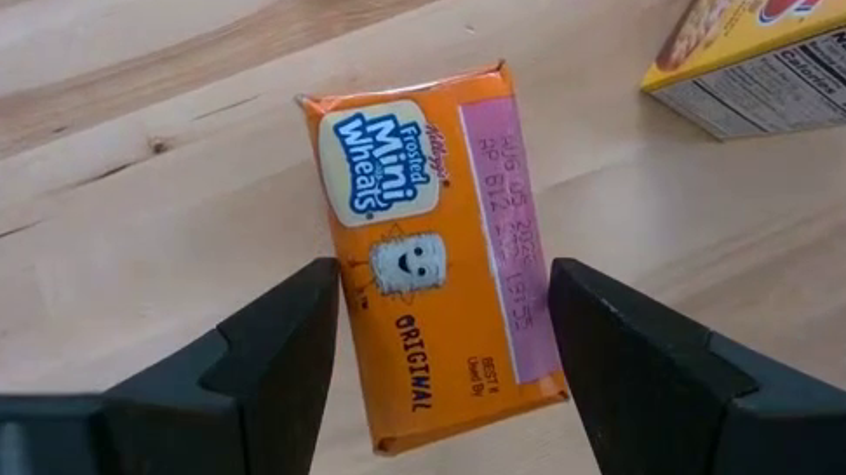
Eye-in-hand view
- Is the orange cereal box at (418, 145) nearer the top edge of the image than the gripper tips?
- yes
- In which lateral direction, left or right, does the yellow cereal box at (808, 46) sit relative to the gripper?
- right
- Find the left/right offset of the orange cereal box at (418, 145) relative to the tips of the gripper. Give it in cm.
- 0.7 centimeters to the left
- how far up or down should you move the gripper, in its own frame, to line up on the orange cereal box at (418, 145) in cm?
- 2.6 centimeters up
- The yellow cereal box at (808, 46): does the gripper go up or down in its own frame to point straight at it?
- up
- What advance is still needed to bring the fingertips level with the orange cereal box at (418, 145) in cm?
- 0.7 centimeters
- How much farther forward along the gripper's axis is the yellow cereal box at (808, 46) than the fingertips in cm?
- 6.0 centimeters
